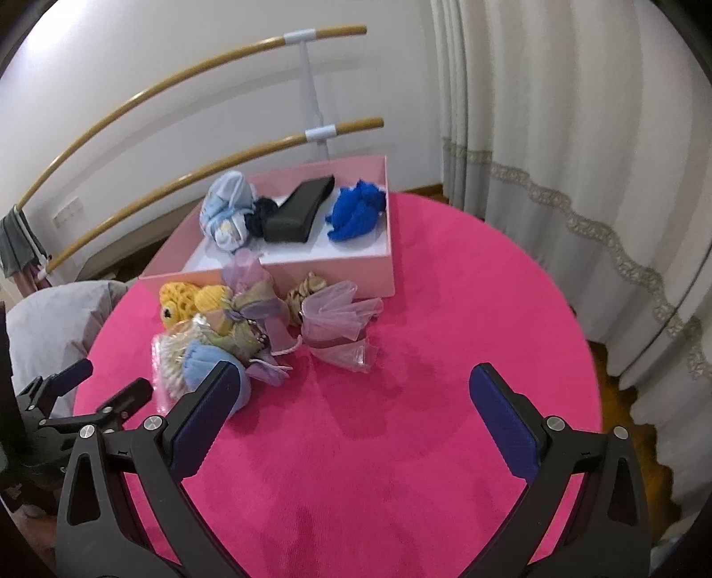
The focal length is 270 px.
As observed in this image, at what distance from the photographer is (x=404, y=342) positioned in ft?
0.664

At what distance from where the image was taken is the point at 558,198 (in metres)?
0.811

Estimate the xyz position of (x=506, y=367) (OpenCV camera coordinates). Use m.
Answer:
(0.111, 0.058, 0.171)

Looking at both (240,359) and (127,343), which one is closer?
(240,359)

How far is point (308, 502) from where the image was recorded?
12.8 cm

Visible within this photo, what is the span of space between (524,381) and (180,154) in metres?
1.573

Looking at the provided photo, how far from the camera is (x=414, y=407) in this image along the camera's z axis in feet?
0.542

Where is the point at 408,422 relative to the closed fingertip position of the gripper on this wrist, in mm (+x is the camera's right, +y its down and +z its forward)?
(34, 50, 30)

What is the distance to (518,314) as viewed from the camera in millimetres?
200

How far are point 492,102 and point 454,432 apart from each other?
134.5cm

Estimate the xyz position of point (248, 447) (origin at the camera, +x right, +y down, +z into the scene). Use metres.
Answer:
(-0.072, 0.111, 0.157)

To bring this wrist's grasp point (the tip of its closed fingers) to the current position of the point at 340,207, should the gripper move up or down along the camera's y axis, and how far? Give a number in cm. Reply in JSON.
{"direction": "up", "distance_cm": 12.3}

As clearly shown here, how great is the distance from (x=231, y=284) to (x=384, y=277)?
0.119 meters

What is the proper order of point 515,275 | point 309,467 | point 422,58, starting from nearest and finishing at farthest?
1. point 309,467
2. point 515,275
3. point 422,58

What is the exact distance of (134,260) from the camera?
1.085m

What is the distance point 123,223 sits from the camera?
3.912ft

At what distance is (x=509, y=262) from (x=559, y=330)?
90mm

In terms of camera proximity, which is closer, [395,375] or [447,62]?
[395,375]

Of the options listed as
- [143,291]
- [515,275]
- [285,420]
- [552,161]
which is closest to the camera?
[285,420]

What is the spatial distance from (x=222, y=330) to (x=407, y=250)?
19.2 cm

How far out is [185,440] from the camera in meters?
0.061

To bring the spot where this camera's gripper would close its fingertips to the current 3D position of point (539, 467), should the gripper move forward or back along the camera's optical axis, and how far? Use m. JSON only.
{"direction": "back", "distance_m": 0.079}

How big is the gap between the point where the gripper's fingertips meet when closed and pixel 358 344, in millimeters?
55

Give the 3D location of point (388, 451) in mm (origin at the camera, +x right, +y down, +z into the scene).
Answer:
(22, 101, 147)

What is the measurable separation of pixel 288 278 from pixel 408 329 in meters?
0.106

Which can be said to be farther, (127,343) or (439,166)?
(439,166)

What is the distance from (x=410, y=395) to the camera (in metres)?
0.172
